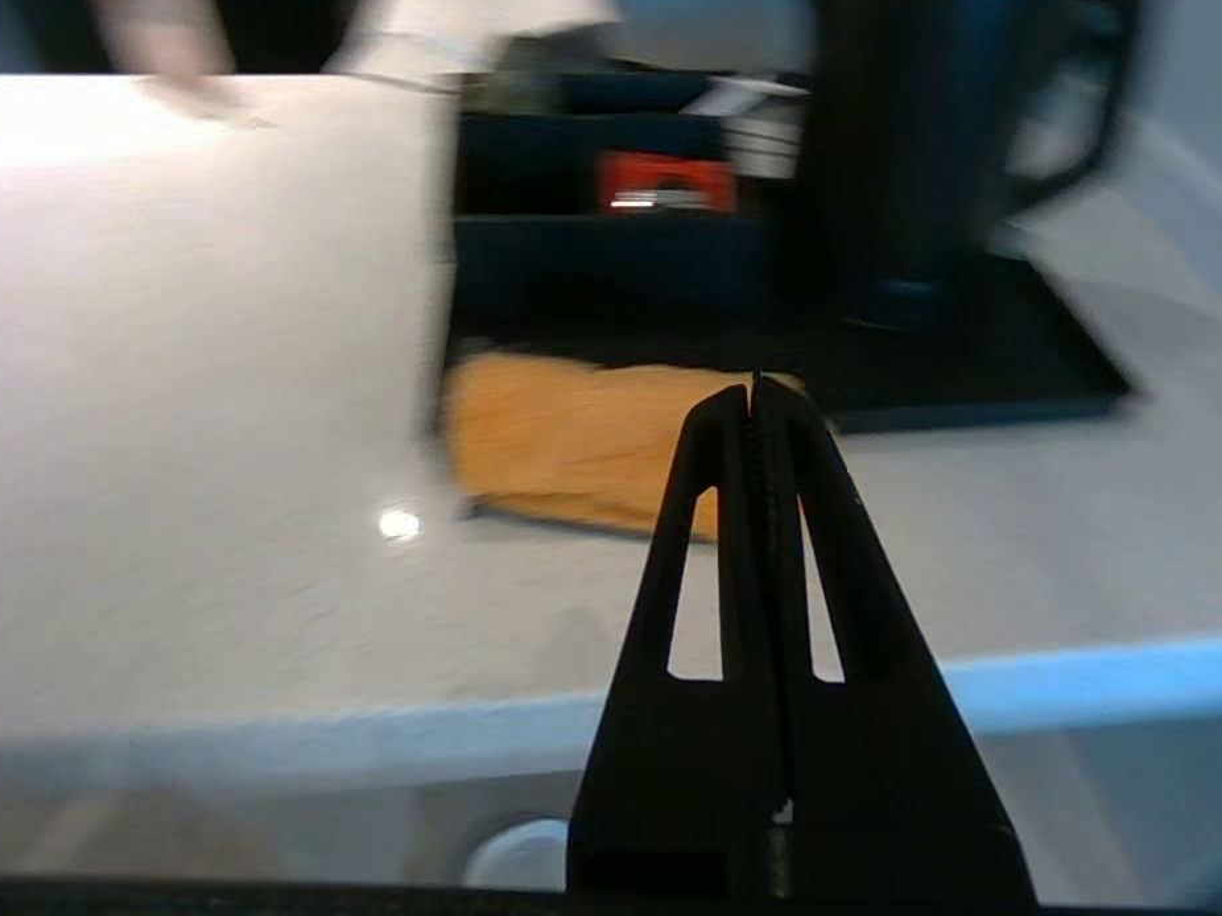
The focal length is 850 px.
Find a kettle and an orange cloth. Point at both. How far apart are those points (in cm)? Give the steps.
Kettle: pixel (945, 46), depth ≈ 35.1 cm
Orange cloth: pixel (564, 425), depth ≈ 34.8 cm
Difference across the image ≈ 22.2 cm
Depth difference = 35.1 - 34.8 = 0.3 cm
Total distance = sqrt(difference across the image^2 + depth difference^2) = sqrt(22.2^2 + 0.3^2) = 22.2 cm
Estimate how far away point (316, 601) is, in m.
0.331
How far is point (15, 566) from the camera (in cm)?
33.8
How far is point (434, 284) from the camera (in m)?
0.475
